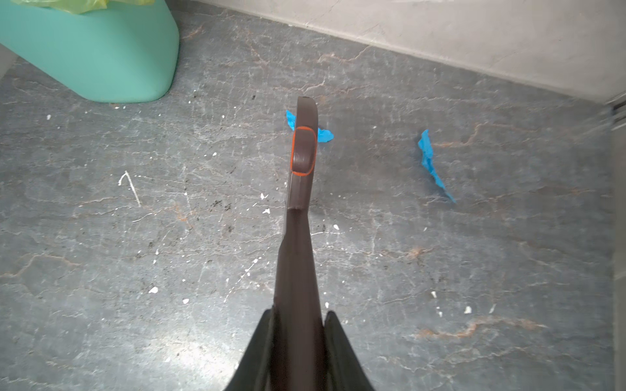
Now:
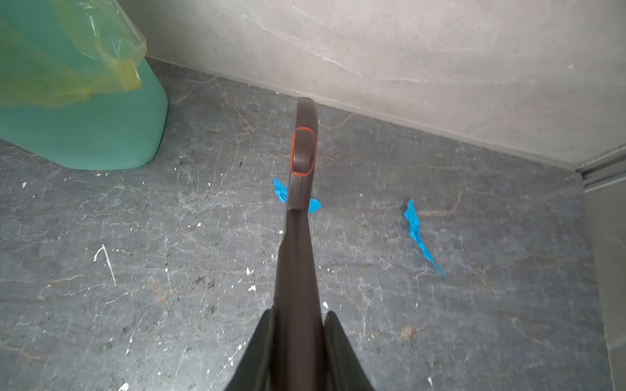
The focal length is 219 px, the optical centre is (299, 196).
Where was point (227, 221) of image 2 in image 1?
[241, 151]
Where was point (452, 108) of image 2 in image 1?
[477, 34]
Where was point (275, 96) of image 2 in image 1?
[288, 29]
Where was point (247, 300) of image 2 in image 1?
[261, 221]
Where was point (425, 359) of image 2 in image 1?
[431, 275]
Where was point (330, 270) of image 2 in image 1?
[341, 196]
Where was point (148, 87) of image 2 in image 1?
[160, 13]
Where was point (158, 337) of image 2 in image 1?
[181, 251]
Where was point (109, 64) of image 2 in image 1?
out of view
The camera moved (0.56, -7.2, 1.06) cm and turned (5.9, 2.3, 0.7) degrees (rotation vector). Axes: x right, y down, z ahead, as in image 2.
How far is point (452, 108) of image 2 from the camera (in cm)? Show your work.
Same point in image 1: (477, 34)
Lens distortion: small, but non-square pixels can throw off triangulation
Estimated depth ≈ 39.8 cm
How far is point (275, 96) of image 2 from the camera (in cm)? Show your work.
Same point in image 1: (288, 29)
Lens distortion: small, but non-square pixels can throw off triangulation
Estimated depth ≈ 45.9 cm
